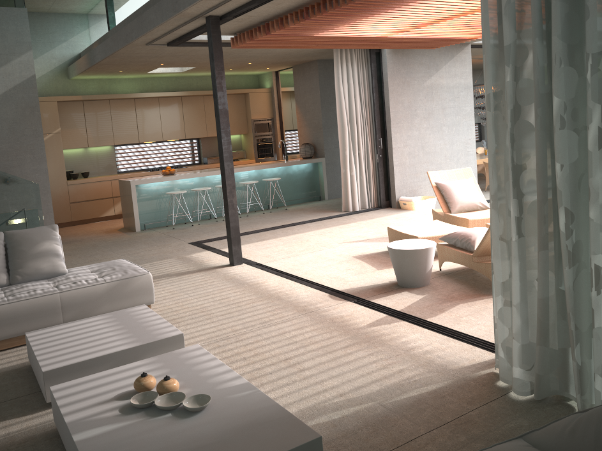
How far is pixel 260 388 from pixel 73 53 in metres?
10.2

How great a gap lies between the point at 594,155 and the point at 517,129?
488mm

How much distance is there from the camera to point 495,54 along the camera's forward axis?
3.03 meters

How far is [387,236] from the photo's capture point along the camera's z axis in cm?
785

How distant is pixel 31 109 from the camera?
8.82 metres

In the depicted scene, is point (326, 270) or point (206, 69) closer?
point (326, 270)

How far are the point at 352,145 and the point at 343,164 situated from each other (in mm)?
395

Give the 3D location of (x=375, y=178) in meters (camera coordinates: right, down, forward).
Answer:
(1.37, -0.87, 10.37)

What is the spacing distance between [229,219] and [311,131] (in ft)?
19.2

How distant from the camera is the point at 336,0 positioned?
5622mm

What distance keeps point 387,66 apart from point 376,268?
4.87 m

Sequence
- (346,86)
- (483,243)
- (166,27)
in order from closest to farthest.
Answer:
(483,243), (166,27), (346,86)

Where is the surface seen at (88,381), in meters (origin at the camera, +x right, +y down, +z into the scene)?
(-1.22, 0.89, 3.32)

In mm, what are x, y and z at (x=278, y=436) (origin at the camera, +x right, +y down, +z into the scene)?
(-101, 929, 2565)

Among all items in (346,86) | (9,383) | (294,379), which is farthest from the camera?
(346,86)

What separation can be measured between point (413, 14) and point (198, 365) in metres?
4.77

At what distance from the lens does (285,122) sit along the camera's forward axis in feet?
45.6

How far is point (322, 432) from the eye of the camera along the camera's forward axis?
3044mm

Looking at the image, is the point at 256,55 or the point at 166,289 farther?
the point at 256,55

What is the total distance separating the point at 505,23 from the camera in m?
2.95

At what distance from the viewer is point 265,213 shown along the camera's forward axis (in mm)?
10843

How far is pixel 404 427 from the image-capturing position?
3.02 metres

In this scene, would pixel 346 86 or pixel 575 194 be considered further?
pixel 346 86
